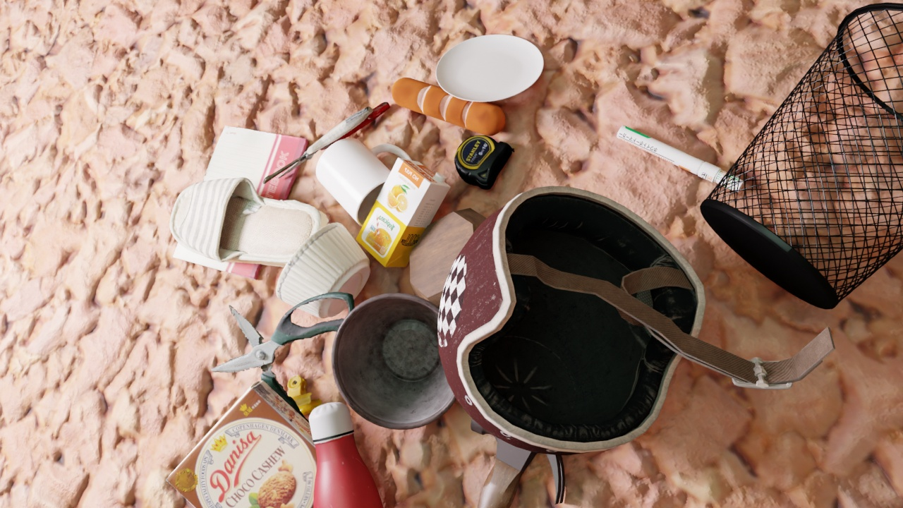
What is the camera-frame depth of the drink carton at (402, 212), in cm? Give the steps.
Edge pixels: (427, 168), (376, 260)
True span across the line of sight ≈ 12.5 cm
Apparent span = sqrt((427 - 376)^2 + (260 - 168)^2) = 105 px
Focal length ≈ 650 px
Distance from the camera = focal length * true span / apparent span = 650 * 12.5 / 105 = 77.4 cm
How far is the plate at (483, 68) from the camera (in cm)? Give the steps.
Edge pixels: (435, 77), (543, 59)
True span across the line of sight ≈ 13.7 cm
Apparent span = sqrt((543 - 435)^2 + (77 - 59)^2) = 109 px
Distance from the camera = focal length * true span / apparent span = 650 * 13.7 / 109 = 81.7 cm
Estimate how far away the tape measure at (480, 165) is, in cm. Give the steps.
Edge pixels: (492, 138), (466, 182)
True span across the line of sight ≈ 6.2 cm
Apparent span = sqrt((492 - 466)^2 + (182 - 138)^2) = 51 px
Distance from the camera = focal length * true span / apparent span = 650 * 6.2 / 51 = 79.0 cm
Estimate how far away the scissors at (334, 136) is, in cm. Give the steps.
Edge pixels: (263, 181), (390, 105)
True span across the line of sight ≈ 19.1 cm
Apparent span = sqrt((390 - 263)^2 + (181 - 105)^2) = 148 px
Distance from the camera = focal length * true span / apparent span = 650 * 19.1 / 148 = 83.9 cm
